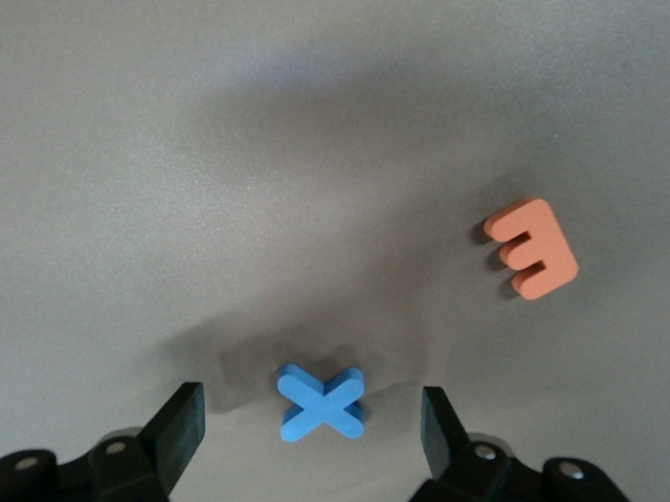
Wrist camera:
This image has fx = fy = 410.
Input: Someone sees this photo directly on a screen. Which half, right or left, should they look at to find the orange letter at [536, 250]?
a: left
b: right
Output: b: right
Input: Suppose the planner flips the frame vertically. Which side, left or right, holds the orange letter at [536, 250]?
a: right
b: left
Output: a: right
